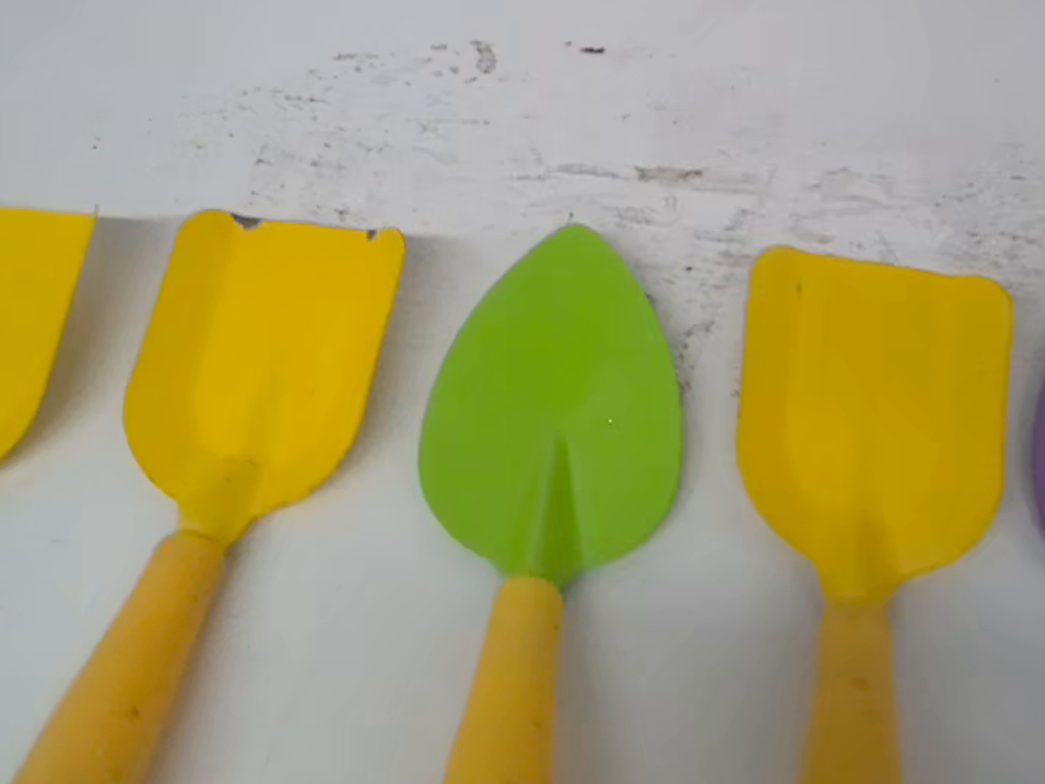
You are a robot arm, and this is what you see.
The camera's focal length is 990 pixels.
Q: If the image were flipped top to bottom before planning, on which side, left or right, would the yellow blade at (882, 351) appear?
A: Right
Q: In the picture, is moving to the yellow blade from the centre a move towards or away from the left edge?
A: Away from
